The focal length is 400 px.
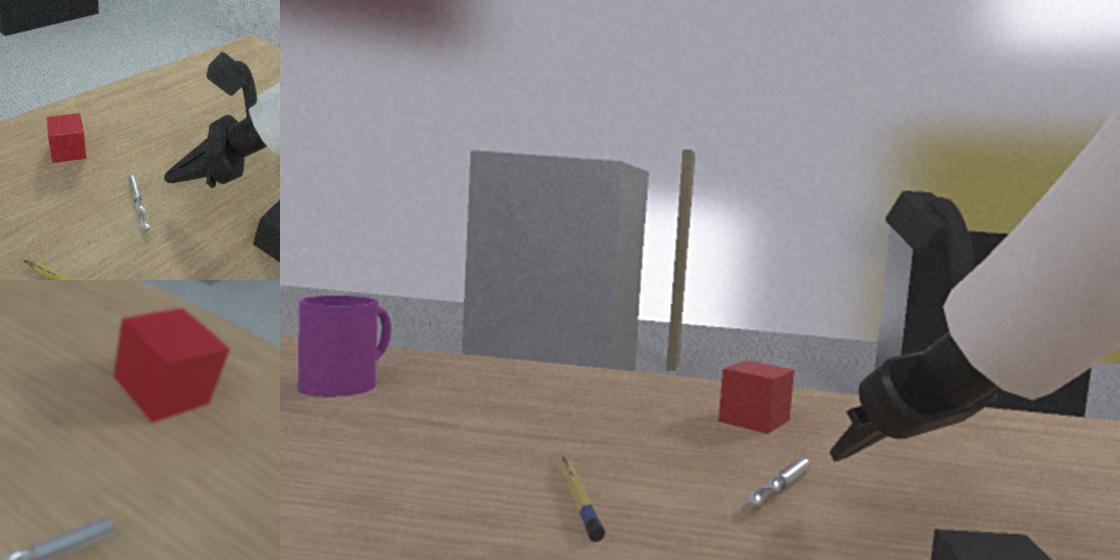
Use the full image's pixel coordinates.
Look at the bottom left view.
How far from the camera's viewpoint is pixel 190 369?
0.262 m

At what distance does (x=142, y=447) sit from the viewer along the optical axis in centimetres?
26.5

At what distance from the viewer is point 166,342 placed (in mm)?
260

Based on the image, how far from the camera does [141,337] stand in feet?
0.855

